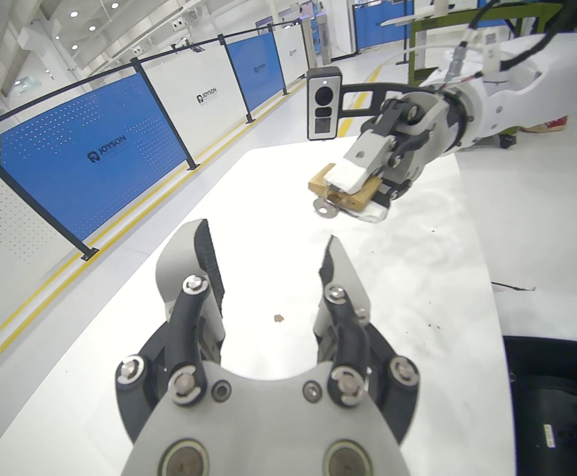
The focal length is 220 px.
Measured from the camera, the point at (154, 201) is 2.12 m away.
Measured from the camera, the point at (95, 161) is 1.71 m away.
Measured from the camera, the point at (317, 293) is 0.30 m away.
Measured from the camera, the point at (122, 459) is 0.22 m away.
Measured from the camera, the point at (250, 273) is 0.37 m away.
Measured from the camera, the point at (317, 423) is 0.05 m away.
